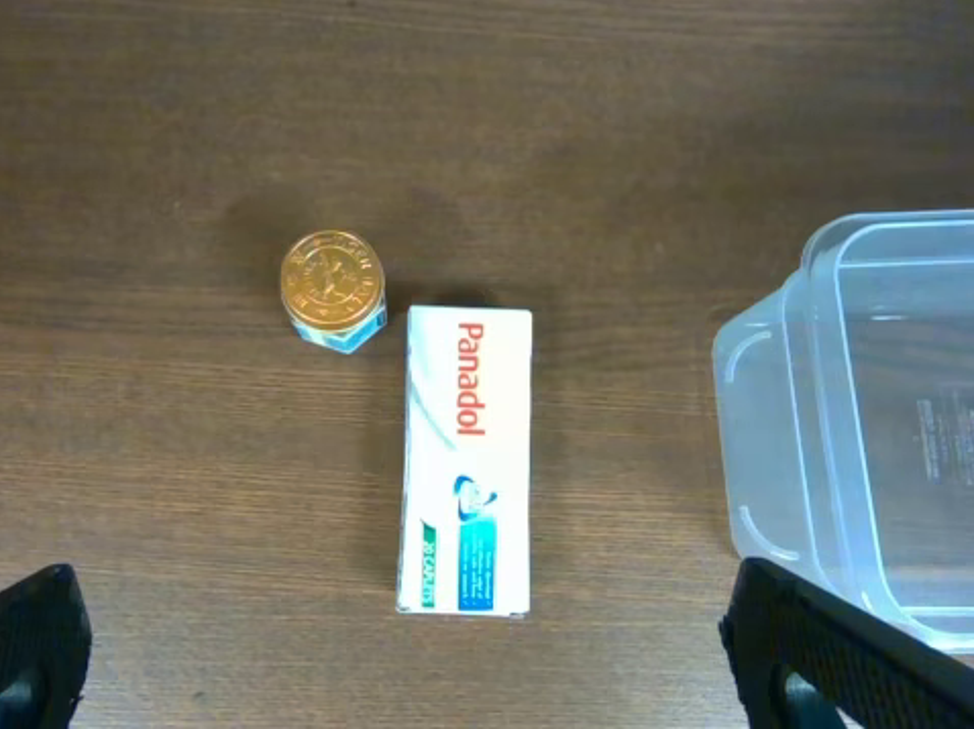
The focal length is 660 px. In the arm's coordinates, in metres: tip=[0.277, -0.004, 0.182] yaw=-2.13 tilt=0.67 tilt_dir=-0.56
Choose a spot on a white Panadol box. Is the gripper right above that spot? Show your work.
White Panadol box: pixel (463, 563)
Where the gripper would land: (410, 544)
Offset right in the image ≈ 0.021 m
Offset up in the image ≈ -0.007 m
Image right, in the arm's axes = (cos(yaw), sin(yaw)) = (cos(-2.13), sin(-2.13)) = (-0.531, -0.848)
Image up, in the arm's axes = (-sin(yaw), cos(yaw)) = (0.848, -0.531)
Move = offset right * image right + offset up * image up = 0.021 * (-0.531, -0.848) + (-0.007) * (0.848, -0.531) = (-0.017, -0.014) m
Goal = tip + move = (0.277, -0.004) + (-0.017, -0.014) = (0.260, -0.018) m
Distance to move = sqrt((-0.017)^2 + (-0.014)^2) = 0.022 m
Lined up (within 0.02 m)? 0.022 >= 0.02, so no
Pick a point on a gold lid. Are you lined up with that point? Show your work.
Gold lid: pixel (333, 273)
Where the gripper would land: (410, 544)
Offset right in the image ≈ -0.030 m
Offset up in the image ≈ 0.100 m
Image right, in the arm's axes = (cos(yaw), sin(yaw)) = (cos(-2.13), sin(-2.13)) = (-0.531, -0.848)
Image up, in the arm's axes = (-sin(yaw), cos(yaw)) = (0.848, -0.531)
Move = offset right * image right + offset up * image up = -0.030 * (-0.531, -0.848) + 0.100 * (0.848, -0.531) = (0.101, -0.028) m
Goal = tip + move = (0.277, -0.004) + (0.101, -0.028) = (0.378, -0.032) m
Distance to move = sqrt(0.101^2 + (-0.028)^2) = 0.105 m
Lined up (within 0.02 m)? 0.105 >= 0.02, so no
